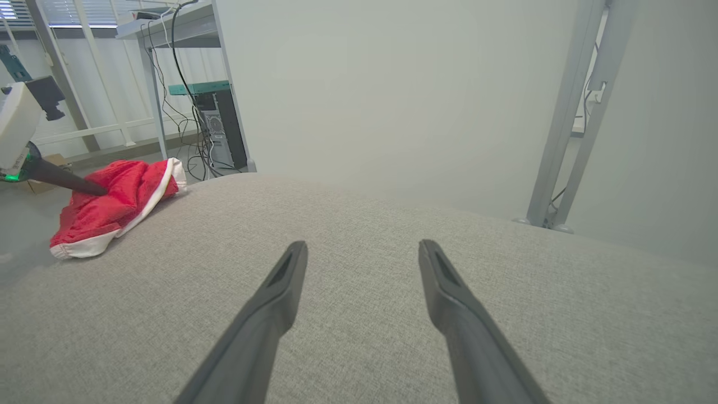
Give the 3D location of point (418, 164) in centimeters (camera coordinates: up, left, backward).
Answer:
(9.1, -14.6, -67.6)

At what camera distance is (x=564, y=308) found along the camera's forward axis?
0.185 m

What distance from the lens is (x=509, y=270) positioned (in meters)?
0.226

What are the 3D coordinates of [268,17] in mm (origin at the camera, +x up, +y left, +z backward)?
(519, 252, -768)

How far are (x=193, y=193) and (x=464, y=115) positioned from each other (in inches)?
20.54

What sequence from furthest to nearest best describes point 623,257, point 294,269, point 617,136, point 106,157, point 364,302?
point 106,157 → point 617,136 → point 623,257 → point 364,302 → point 294,269

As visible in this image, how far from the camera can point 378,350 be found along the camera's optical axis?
161 mm

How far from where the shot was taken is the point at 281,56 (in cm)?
79.4

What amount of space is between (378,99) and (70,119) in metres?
2.226

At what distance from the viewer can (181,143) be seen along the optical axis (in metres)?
2.141

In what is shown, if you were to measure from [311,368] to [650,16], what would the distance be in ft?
2.017

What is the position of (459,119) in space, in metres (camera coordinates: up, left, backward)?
(0.173, -0.212, -0.580)

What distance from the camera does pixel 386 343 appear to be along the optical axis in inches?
6.50

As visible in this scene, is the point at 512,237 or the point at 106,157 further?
the point at 106,157

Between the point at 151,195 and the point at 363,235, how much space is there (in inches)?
11.27

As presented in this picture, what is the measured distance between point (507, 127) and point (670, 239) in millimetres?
336

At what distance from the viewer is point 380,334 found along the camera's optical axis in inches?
6.73

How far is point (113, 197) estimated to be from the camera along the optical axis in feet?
1.072

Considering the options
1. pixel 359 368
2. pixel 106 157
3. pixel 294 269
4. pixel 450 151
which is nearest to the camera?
pixel 294 269

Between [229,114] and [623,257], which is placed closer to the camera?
[623,257]

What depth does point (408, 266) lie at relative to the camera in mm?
230

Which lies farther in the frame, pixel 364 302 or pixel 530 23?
pixel 530 23

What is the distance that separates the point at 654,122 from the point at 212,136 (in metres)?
1.934
